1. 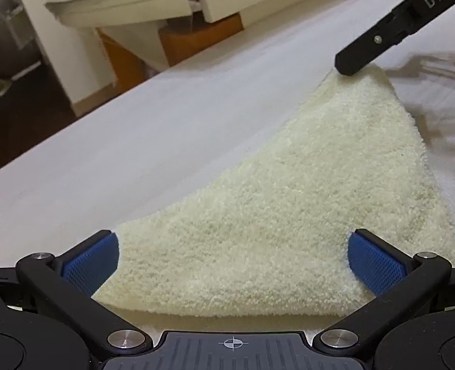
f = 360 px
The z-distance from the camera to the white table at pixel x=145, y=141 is 28.9cm.
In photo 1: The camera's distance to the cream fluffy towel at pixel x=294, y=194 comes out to 18.1cm.
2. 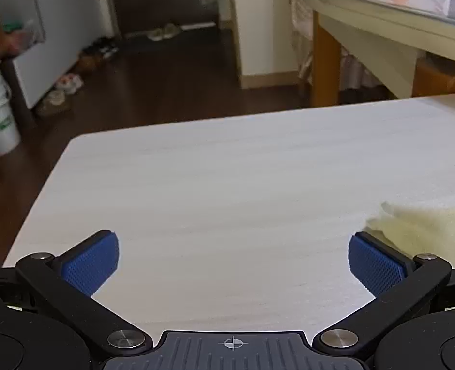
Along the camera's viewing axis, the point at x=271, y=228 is 26.3cm out.
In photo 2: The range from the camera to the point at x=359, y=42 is 67.4cm.
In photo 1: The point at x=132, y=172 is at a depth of 26.3cm.
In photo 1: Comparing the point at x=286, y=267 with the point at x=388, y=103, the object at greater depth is the point at x=388, y=103.
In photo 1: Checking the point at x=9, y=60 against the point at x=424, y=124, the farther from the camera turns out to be the point at x=9, y=60.
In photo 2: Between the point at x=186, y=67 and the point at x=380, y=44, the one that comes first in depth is the point at x=380, y=44.
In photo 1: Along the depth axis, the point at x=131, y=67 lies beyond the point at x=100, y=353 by 93.9cm.
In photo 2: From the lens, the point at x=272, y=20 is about 173.4cm away.
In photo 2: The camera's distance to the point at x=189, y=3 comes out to 293.2cm.
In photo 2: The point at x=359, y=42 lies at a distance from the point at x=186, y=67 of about 183.9cm.
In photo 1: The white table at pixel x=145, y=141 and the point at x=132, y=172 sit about 3.6cm from each other.
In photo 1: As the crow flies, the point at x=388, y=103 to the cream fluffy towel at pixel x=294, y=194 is 8.9cm.
